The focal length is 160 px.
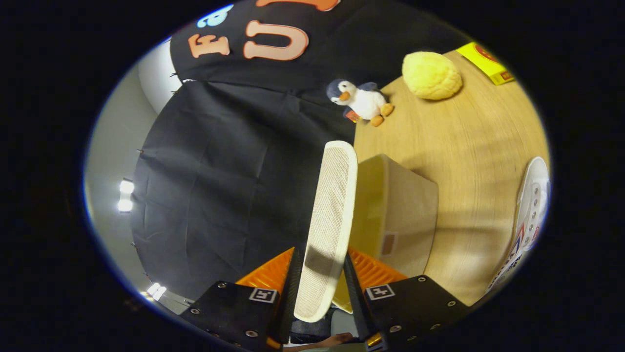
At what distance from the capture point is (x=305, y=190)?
2.819ft

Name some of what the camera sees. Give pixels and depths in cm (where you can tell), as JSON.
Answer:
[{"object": "yellow lumpy plush", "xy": [431, 76]}, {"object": "yellow carton", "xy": [486, 62]}, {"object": "plush penguin", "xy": [359, 100], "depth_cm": 45.1}, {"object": "wooden counter", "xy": [468, 146]}]

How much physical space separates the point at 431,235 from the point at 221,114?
1.045 meters

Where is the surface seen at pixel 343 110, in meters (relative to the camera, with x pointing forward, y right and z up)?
(0.871, 0.151, 0.496)

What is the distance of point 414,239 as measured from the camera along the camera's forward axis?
221 millimetres

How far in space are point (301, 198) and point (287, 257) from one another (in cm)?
73.2

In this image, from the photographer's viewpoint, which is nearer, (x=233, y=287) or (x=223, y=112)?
(x=233, y=287)

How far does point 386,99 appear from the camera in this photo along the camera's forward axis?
48.4 cm

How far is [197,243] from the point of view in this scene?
2.011 ft

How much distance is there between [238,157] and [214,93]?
49.9 centimetres

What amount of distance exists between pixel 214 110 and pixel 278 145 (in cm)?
46.6

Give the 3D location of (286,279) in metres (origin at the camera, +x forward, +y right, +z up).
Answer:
(0.087, -0.021, -0.075)

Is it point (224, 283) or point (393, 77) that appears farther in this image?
point (393, 77)

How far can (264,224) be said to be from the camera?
2.533 feet

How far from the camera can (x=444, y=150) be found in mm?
275

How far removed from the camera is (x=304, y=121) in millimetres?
843

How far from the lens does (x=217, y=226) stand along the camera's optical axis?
0.677 m

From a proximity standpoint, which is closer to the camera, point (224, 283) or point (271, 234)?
point (224, 283)
